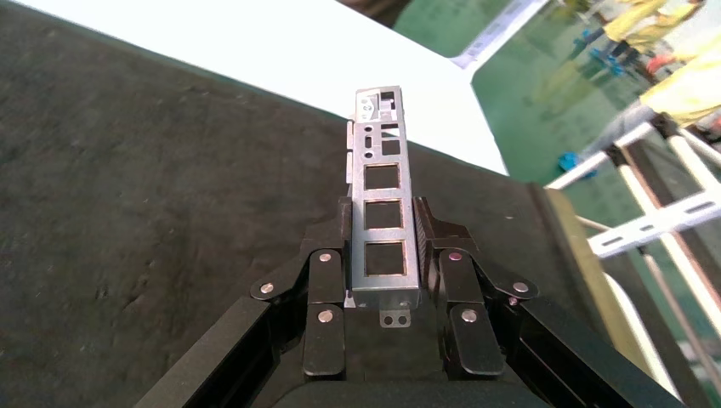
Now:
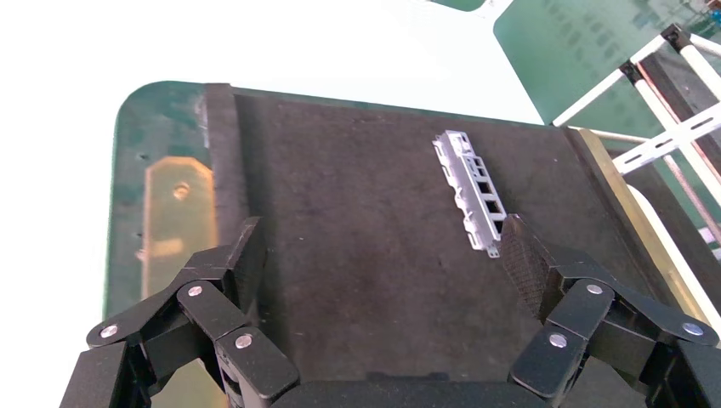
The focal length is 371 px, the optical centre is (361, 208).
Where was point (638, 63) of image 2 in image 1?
[623, 147]
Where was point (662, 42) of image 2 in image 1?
[650, 129]
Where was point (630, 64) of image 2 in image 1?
[615, 147]
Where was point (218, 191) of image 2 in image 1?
out of view
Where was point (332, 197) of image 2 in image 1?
[65, 183]
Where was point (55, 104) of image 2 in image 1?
out of view
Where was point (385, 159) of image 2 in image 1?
[218, 151]
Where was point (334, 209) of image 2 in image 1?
[54, 203]
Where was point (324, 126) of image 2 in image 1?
[125, 80]
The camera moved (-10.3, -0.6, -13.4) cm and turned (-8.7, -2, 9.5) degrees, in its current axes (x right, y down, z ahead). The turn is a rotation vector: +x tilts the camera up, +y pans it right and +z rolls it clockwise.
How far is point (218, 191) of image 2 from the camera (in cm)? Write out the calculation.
Same point in image 1: out of view, so can't triangulate
Estimated depth ≈ 25.5 cm
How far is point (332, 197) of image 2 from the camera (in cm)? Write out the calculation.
Same point in image 1: (65, 183)
Lens distortion: small
Without the rotation = (65, 183) rotated by (8.7, 2, -9.5) degrees = (78, 175)
Parallax in x = 78 − 332 = -254 px
Pixels from centre = 78 − 361 = -283 px
Depth = (focal length × move right − pixels from centre × move ahead) ÷ parallax = (371 × (-10.3) − (-283) × (-13.4)) ÷ (-254) = (-3821.3 − 3792.2) ÷ (-254) = -7613.5 ÷ (-254) = 30.0 cm
